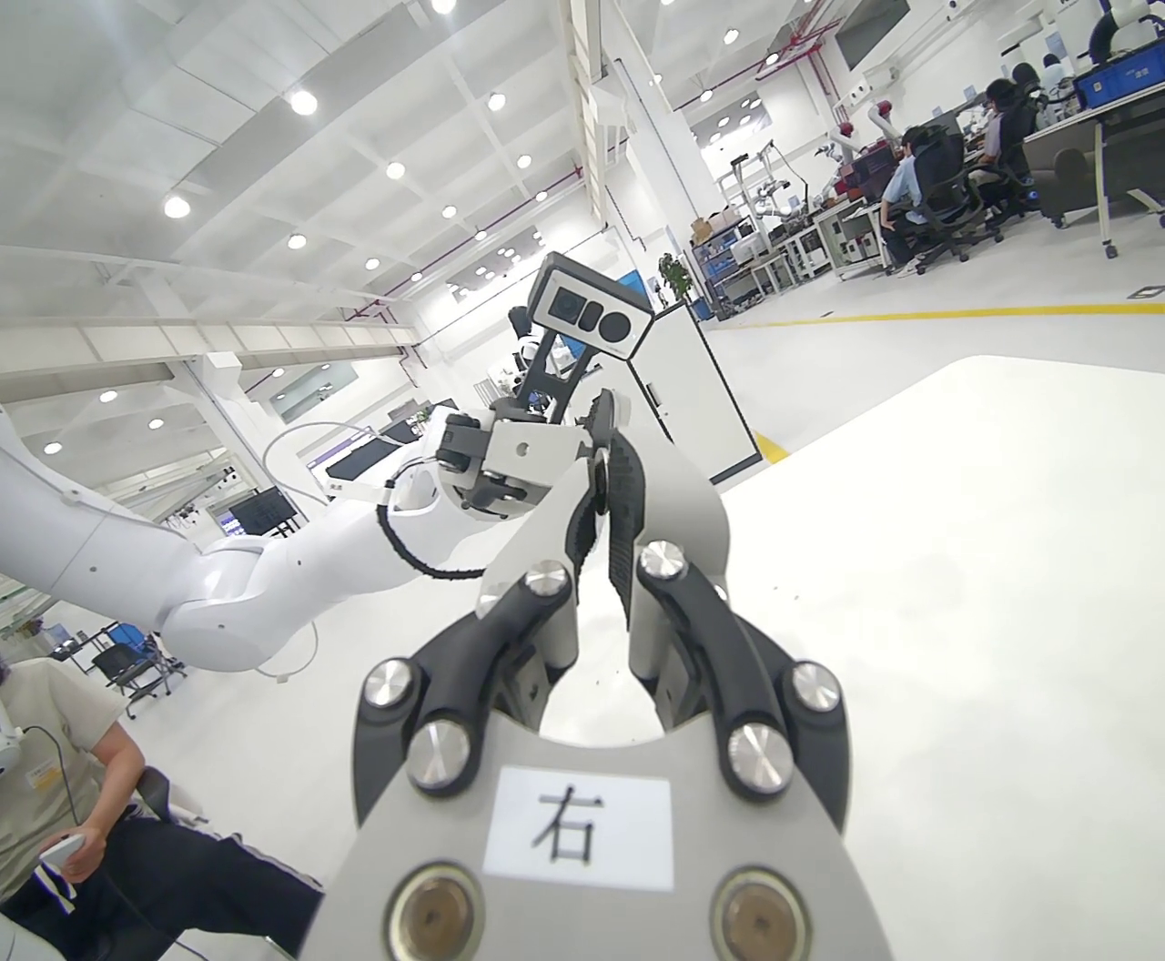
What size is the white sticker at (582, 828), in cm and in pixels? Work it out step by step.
Real span ≈ 2.4 cm
Opposite edges: (492, 821), (672, 836)
Apparent span = √((672 − 492)² + (836 − 821)²) = 181 px
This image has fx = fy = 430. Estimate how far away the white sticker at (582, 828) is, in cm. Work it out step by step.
Depth = focal length × real span ÷ apparent span = 430 × 2.4 ÷ 181 = 5.7 cm
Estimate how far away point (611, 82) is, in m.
4.073
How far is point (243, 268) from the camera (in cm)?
430.9
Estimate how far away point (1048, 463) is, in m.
0.294
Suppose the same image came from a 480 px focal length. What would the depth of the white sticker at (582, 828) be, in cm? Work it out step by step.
Depth = focal length × real span ÷ apparent span = 480 × 2.4 ÷ 181 = 6.4 cm
